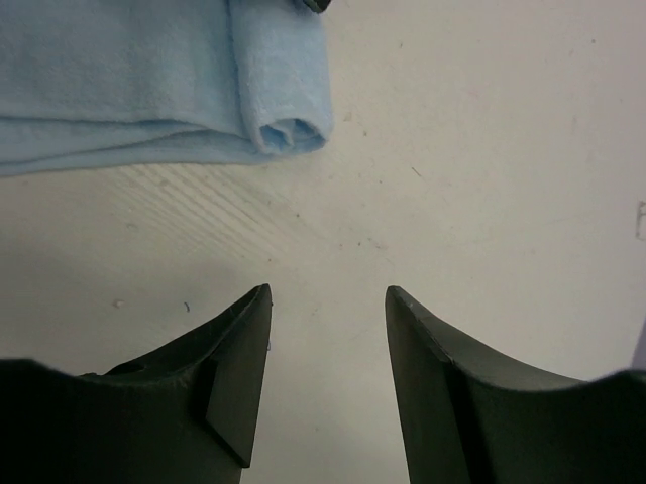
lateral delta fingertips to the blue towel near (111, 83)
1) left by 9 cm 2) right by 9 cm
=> 1
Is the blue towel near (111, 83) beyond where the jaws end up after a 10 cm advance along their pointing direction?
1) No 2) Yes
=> 1
